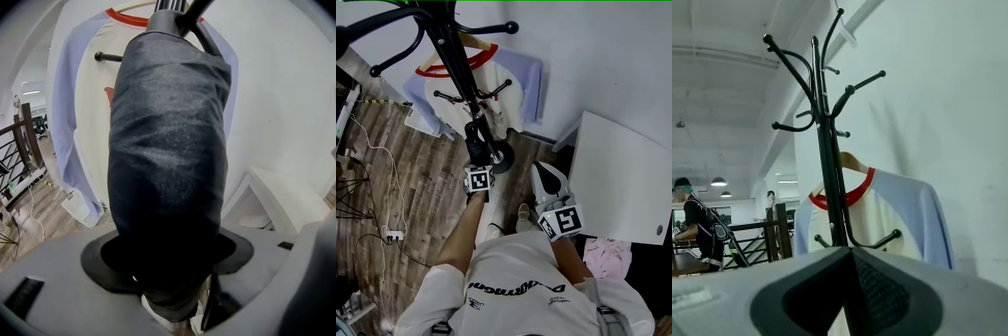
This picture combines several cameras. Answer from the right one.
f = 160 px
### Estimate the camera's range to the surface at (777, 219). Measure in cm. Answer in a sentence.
In camera coordinates, the surface at (777, 219) has a depth of 244.3 cm.

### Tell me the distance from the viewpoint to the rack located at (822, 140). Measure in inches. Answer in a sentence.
Relative to the camera, the rack located at (822, 140) sits at a depth of 15.8 in.

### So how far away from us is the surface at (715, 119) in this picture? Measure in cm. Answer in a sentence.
The depth of the surface at (715, 119) is 342.2 cm.

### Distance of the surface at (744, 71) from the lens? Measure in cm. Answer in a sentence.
From where the picture was taken, the surface at (744, 71) is about 240.9 cm away.

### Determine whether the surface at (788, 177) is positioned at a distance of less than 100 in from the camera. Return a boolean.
false

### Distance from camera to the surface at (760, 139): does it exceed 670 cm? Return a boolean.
false

